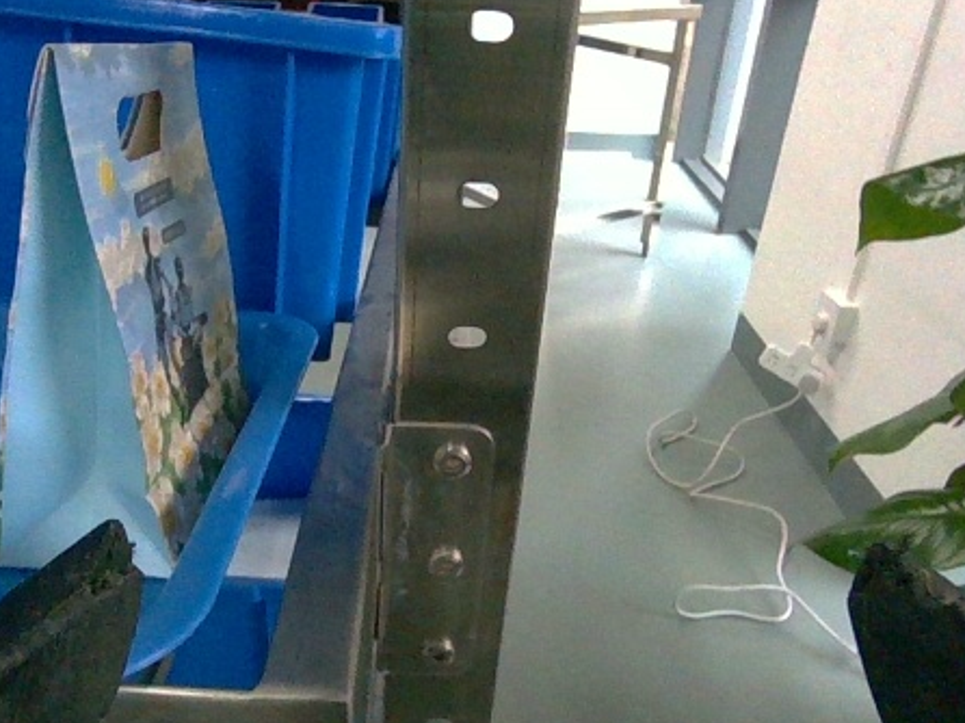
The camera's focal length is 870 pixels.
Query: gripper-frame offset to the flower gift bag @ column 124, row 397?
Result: 99 millimetres to the left, 70 millimetres down, 140 millimetres forward
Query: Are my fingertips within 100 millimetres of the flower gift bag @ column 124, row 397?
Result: no
